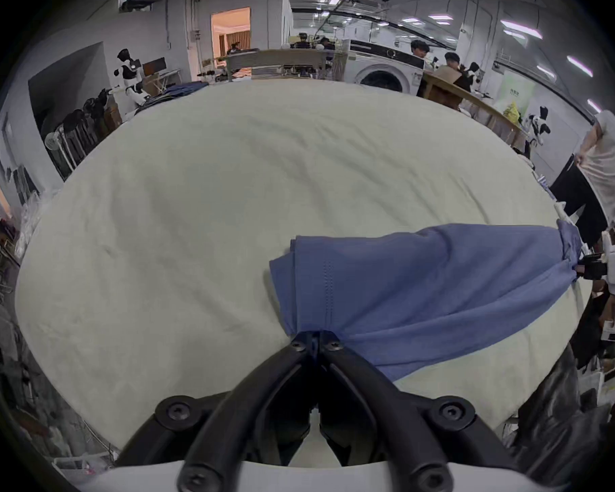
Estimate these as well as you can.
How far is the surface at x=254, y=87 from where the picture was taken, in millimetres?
491 mm

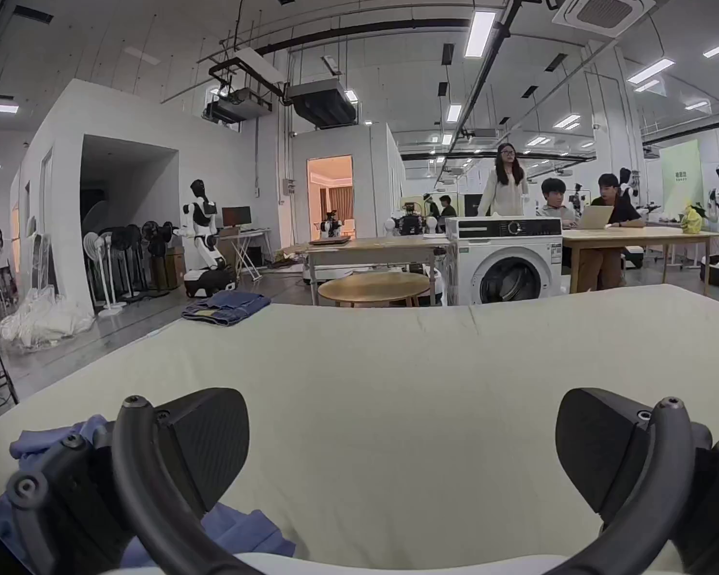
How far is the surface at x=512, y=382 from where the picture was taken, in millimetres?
434 mm

